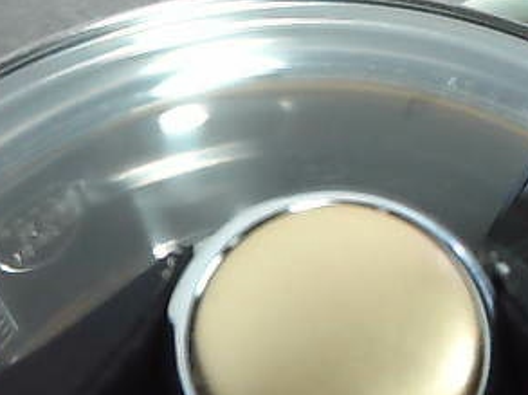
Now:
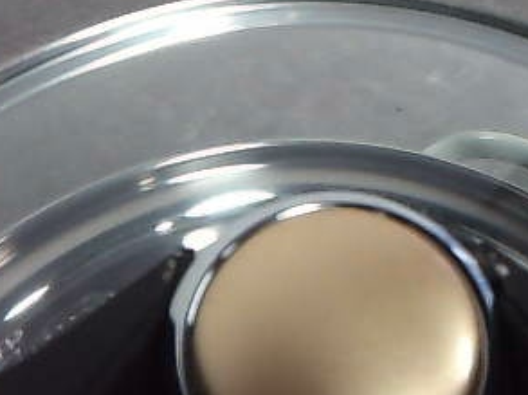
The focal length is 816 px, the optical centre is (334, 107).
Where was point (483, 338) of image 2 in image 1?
moved
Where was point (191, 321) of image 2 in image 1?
moved
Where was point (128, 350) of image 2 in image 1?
on the gripper
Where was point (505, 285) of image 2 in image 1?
on the gripper
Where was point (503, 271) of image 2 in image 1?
on the gripper
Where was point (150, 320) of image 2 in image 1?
on the gripper
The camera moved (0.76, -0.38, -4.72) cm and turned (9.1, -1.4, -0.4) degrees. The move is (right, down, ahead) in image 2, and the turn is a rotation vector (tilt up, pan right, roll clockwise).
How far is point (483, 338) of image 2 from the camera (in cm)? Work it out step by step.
Match in image 1: it moved, so can't triangulate
Estimated depth ≈ 10.1 cm
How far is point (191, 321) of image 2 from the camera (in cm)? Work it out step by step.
Match in image 1: it moved, so can't triangulate
Estimated depth ≈ 10.1 cm
